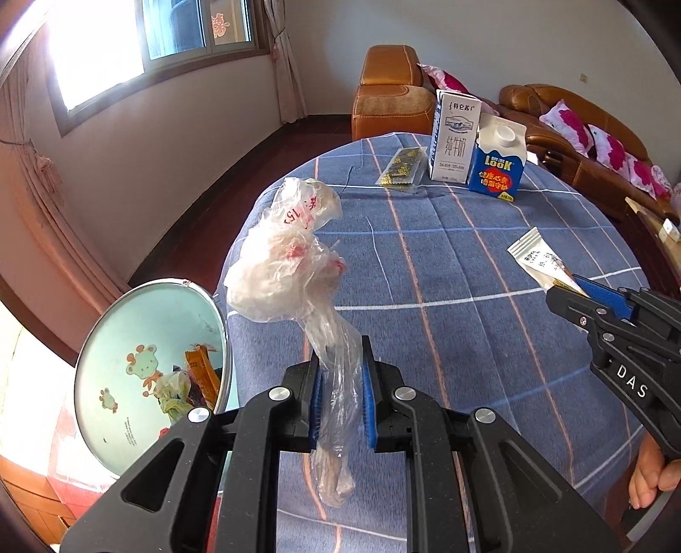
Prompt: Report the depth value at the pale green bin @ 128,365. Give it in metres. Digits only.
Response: 0.25

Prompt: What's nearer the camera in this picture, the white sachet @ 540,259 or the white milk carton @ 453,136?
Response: white sachet

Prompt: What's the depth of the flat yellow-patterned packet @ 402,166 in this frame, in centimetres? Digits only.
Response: 34

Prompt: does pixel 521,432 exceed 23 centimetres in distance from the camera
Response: No.

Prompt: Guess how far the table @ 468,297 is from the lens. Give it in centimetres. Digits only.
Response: 21

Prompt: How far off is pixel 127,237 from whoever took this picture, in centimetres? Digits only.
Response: 90

